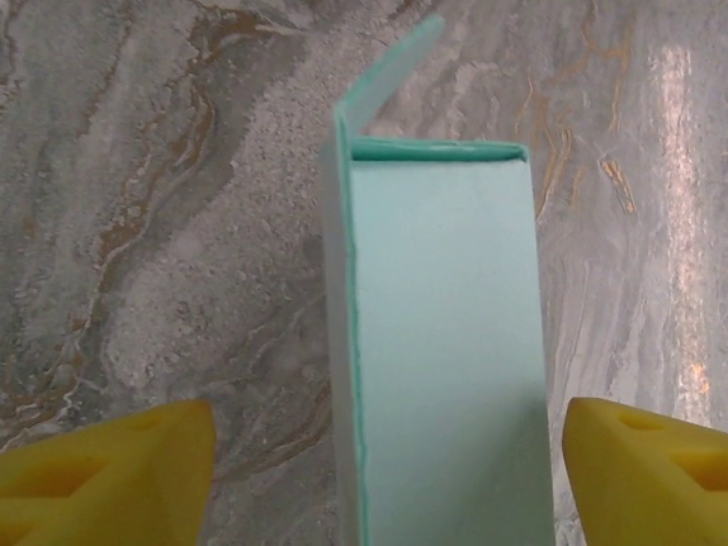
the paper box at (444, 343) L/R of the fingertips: right
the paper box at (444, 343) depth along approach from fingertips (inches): 0.3
